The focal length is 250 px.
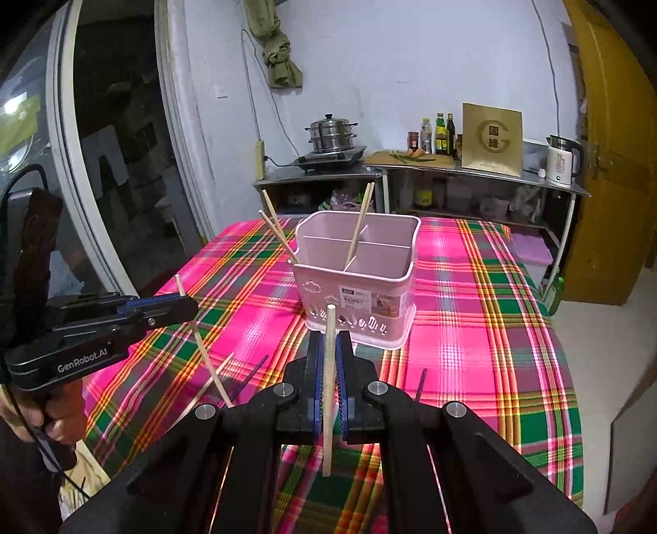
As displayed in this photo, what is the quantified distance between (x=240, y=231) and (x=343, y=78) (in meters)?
1.29

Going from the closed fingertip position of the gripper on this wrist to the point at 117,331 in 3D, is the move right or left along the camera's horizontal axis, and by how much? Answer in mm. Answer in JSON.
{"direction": "left", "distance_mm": 111}

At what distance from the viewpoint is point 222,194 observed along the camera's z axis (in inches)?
46.65

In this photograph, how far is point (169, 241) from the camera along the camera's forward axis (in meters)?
2.57

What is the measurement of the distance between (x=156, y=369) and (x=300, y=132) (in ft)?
5.56

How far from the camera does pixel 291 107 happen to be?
57.63 inches

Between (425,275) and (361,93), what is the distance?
1.41 m

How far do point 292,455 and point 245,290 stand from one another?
0.31m

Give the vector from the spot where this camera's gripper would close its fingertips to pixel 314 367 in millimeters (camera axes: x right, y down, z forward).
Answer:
(-6, -2, -39)

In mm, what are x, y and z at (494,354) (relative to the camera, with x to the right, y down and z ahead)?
(212, 100, 259)

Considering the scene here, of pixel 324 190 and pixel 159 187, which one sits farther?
pixel 159 187

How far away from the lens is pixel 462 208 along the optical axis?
1313 millimetres

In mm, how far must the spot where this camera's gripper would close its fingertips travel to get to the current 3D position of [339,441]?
160

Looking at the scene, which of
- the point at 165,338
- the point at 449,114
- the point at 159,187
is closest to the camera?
the point at 165,338

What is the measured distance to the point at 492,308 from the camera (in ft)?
1.05

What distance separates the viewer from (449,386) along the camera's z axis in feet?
0.80

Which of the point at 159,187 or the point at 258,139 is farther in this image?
the point at 159,187

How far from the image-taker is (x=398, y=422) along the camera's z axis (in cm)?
6.2

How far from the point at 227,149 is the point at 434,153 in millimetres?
1182

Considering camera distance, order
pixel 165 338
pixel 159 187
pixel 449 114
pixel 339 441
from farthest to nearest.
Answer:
pixel 159 187 > pixel 449 114 > pixel 165 338 > pixel 339 441

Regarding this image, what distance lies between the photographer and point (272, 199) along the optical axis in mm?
1485

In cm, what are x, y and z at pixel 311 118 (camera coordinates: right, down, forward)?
(-10.2, -105.9, 147.2)

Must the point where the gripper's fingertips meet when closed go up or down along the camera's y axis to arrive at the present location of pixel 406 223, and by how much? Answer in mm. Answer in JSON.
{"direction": "up", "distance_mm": 102}

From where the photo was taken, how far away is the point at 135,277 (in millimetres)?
2136

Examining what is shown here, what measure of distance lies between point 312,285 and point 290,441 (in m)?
0.24

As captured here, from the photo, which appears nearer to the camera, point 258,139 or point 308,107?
point 258,139

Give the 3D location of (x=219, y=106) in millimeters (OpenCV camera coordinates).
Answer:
(-554, -872, 1001)
